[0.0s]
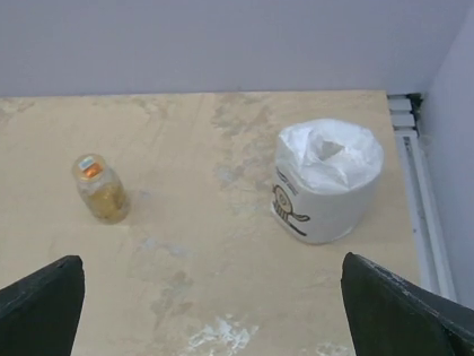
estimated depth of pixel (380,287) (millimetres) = 115
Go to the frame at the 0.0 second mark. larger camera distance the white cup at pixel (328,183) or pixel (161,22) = pixel (161,22)
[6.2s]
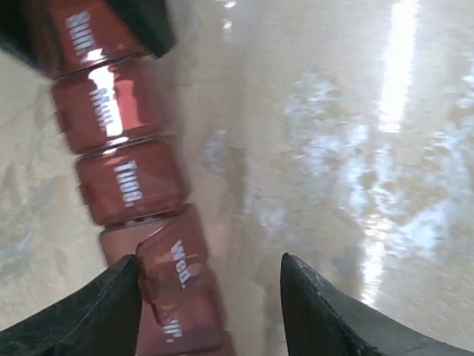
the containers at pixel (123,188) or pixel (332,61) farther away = pixel (332,61)
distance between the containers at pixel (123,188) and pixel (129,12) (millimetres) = 59
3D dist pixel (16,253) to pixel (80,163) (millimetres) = 100
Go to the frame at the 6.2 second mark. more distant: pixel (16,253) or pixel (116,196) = pixel (16,253)
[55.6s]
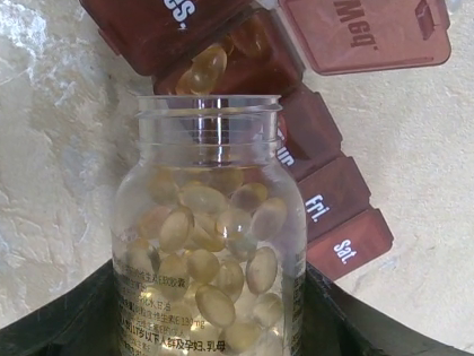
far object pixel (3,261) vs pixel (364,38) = pixel (3,261)
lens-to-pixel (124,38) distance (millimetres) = 115
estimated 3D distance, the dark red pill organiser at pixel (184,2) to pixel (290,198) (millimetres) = 56
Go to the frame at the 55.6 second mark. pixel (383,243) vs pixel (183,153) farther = pixel (383,243)
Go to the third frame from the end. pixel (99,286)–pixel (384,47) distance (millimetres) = 479
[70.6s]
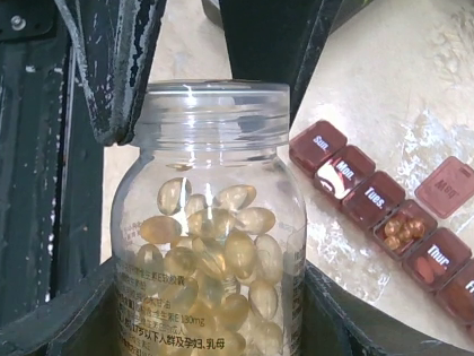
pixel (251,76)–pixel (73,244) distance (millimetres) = 282
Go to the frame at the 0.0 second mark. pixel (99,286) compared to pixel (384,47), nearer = pixel (99,286)
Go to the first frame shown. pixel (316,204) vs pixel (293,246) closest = pixel (316,204)
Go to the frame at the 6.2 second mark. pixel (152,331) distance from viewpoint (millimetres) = 164
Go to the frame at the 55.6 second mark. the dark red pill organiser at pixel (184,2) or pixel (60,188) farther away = pixel (60,188)
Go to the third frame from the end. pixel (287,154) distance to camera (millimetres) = 209
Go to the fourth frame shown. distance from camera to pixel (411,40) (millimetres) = 388
